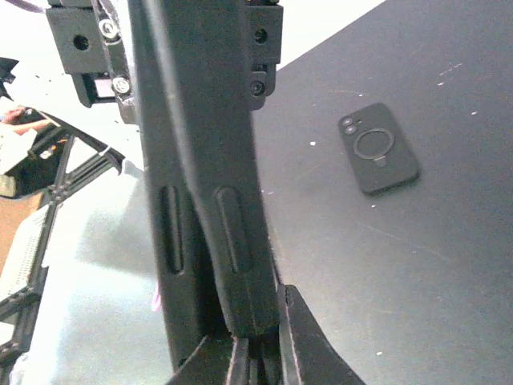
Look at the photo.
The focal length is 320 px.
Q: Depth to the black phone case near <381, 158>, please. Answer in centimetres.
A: 42.1 centimetres.
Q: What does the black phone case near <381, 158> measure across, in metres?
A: 0.077 metres.
